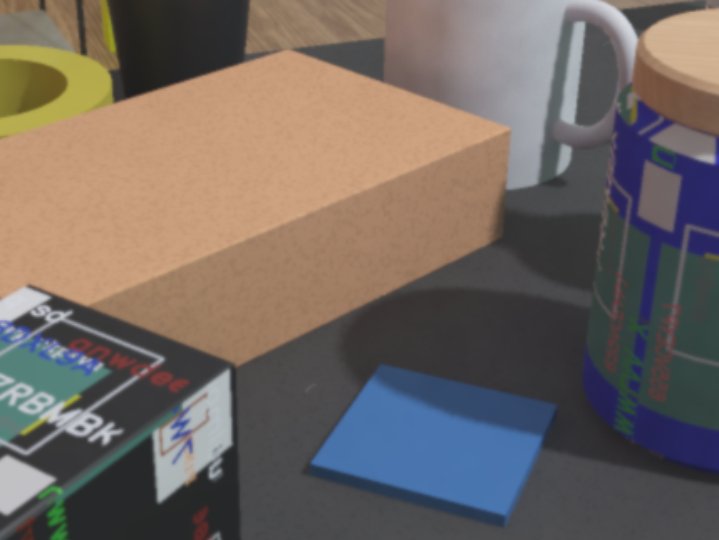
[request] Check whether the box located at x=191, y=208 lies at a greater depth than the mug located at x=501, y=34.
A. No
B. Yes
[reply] A
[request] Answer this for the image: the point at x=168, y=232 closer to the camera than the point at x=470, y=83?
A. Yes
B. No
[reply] A
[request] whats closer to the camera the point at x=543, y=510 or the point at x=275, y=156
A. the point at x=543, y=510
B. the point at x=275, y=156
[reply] A
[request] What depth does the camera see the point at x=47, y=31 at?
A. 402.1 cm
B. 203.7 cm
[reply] B
